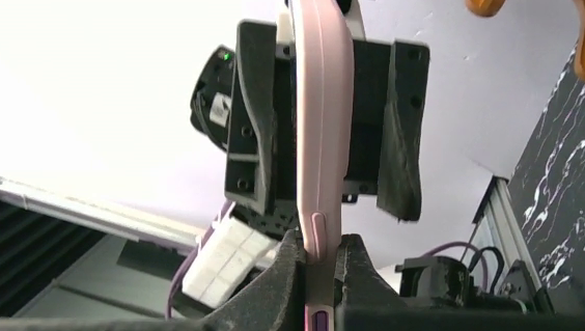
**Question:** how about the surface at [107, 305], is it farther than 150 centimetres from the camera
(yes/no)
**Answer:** yes

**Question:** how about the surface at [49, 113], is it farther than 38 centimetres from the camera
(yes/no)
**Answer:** yes

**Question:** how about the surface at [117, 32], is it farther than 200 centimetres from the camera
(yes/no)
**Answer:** no

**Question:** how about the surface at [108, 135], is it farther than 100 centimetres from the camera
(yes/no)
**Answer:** no

